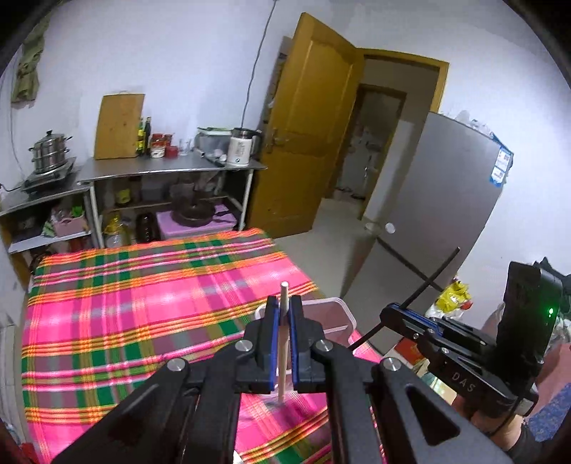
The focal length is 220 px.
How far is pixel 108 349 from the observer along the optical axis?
27.2 centimetres

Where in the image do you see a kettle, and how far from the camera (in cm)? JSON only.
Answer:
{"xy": [241, 150], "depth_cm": 122.5}

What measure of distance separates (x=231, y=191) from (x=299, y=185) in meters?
0.58

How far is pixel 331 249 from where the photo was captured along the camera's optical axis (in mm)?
2143

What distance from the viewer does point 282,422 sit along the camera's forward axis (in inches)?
10.62

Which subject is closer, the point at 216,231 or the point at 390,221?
the point at 390,221

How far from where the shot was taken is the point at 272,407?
29.0 centimetres

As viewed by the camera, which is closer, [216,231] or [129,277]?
[129,277]

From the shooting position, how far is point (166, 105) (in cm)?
111.0

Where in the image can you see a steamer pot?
(50, 152)

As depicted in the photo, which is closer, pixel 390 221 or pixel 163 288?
pixel 163 288

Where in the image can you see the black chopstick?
[428,282]

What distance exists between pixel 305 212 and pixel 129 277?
6.034ft

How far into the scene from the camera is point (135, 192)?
121.8 cm

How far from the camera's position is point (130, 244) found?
1350mm

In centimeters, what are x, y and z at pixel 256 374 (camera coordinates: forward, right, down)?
(6.6, -0.9, 4.5)

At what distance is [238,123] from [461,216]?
162.9 centimetres

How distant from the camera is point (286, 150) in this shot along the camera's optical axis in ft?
5.03

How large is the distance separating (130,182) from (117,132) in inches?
14.21

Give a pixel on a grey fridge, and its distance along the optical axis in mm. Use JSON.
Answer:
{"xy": [428, 221], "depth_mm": 892}

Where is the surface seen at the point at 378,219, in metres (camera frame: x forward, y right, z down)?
(2.839, 1.345, -0.359)

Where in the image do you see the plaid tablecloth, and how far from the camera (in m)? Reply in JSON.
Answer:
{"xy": [125, 314], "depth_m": 0.343}

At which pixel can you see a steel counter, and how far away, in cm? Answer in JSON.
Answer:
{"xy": [161, 170], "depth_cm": 99.5}
